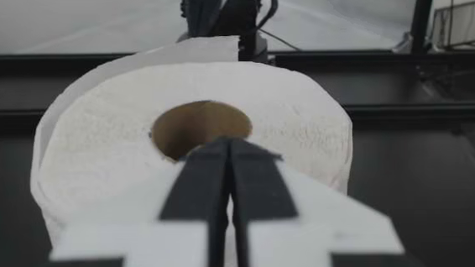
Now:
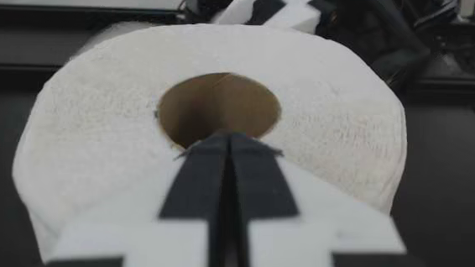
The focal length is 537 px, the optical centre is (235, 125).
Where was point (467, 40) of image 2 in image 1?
[444, 68]
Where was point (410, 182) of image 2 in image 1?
[395, 202]
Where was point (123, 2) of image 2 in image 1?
[119, 47]
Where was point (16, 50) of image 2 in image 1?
[19, 97]
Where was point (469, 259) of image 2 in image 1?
out of view
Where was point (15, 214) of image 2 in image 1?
[23, 248]
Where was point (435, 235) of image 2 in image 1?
[421, 250]
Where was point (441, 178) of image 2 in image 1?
[424, 197]
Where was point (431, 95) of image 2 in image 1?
[412, 120]
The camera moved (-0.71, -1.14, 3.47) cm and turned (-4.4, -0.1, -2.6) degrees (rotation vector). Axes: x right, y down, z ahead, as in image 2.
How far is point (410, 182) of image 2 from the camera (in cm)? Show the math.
Match in image 1: (395, 202)
Lens distortion: small
Without the rotation = (395, 202) rotated by (4.4, 0.1, 2.6) degrees = (392, 167)
Parallax in x = 392 − 410 = -18 px
Pixels from centre = 392 − 235 = 157 px
Depth = (focal length × move right − pixels from centre × move ahead) ÷ parallax = (537 × (-0.71) − 157 × 3.47) ÷ (-18) = (-381.27 − 544.79) ÷ (-18) = -926.06 ÷ (-18) = 51.4 cm
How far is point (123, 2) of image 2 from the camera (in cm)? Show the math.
Match in image 1: (119, 47)
Lens distortion: small
Without the rotation = (119, 47) rotated by (4.4, 0.1, 2.6) degrees = (123, -1)
Parallax in y = -1 − 2 = -3 px, too small to triangulate
Estimated depth ≈ 81.1 cm
